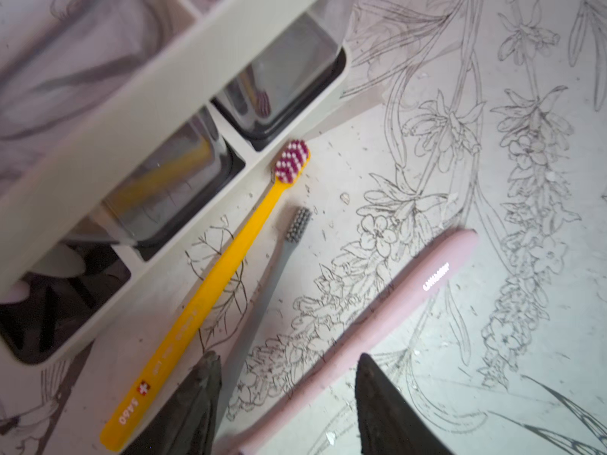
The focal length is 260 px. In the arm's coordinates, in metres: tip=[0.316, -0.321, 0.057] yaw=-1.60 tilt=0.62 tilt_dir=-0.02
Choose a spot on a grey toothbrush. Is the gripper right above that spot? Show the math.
Grey toothbrush: pixel (238, 354)
Spot straight below the gripper: (289, 334)
Offset right in the picture ≈ -0.028 m
Offset up in the picture ≈ -0.010 m
Picture right, in the arm's axes = (cos(yaw), sin(yaw)) = (cos(-1.60), sin(-1.60)) = (-0.029, -1.000)
Picture up, in the arm's axes = (-sin(yaw), cos(yaw)) = (1.000, -0.029)
Move = offset right · picture right + offset up · picture up = -0.028 · (-0.029, -1.000) + (-0.010) · (1.000, -0.029) = (-0.009, 0.028) m
New position = tip + move = (0.316, -0.321) + (-0.009, 0.028) = (0.307, -0.293) m
Distance to move = √((-0.009)² + 0.028²) = 0.029 m
Lined up (within 0.02 m)? 0.029 ≥ 0.02, so no
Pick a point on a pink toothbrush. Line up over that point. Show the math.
Pink toothbrush: pixel (448, 254)
Spot straight below the gripper: (289, 334)
Offset right in the picture ≈ 0.087 m
Offset up in the picture ≈ 0.041 m
Picture right, in the arm's axes = (cos(yaw), sin(yaw)) = (cos(-1.60), sin(-1.60)) = (-0.029, -1.000)
Picture up, in the arm's axes = (-sin(yaw), cos(yaw)) = (1.000, -0.029)
Move = offset right · picture right + offset up · picture up = 0.087 · (-0.029, -1.000) + 0.041 · (1.000, -0.029) = (0.038, -0.088) m
New position = tip + move = (0.316, -0.321) + (0.038, -0.088) = (0.354, -0.409) m
Distance to move = √(0.038² + (-0.088)²) = 0.096 m
Lined up before the move (within 0.02 m)? 0.096 ≥ 0.02, so no
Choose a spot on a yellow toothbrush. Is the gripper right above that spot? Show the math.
Yellow toothbrush: pixel (294, 158)
Spot straight below the gripper: (289, 334)
Offset right in the picture ≈ 0.002 m
Offset up in the picture ≈ 0.087 m
Picture right, in the arm's axes = (cos(yaw), sin(yaw)) = (cos(-1.60), sin(-1.60)) = (-0.029, -1.000)
Picture up, in the arm's axes = (-sin(yaw), cos(yaw)) = (1.000, -0.029)
Move = offset right · picture right + offset up · picture up = 0.002 · (-0.029, -1.000) + 0.087 · (1.000, -0.029) = (0.087, -0.005) m
New position = tip + move = (0.316, -0.321) + (0.087, -0.005) = (0.403, -0.326) m
Distance to move = √(0.087² + (-0.005)²) = 0.087 m
Lined up (within 0.02 m)? 0.087 ≥ 0.02, so no
